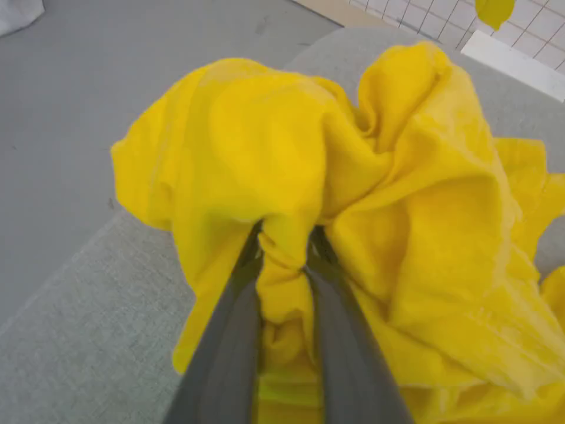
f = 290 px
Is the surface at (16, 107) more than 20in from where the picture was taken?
Yep
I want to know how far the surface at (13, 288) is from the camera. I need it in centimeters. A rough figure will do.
Roughly 50cm.
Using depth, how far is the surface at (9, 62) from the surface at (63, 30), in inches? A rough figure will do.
About 7in apart.
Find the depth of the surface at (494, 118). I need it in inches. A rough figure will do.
It's 8in away.
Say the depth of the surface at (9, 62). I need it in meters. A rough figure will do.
It's 0.73m away.
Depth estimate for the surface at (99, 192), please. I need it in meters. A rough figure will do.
0.58m.
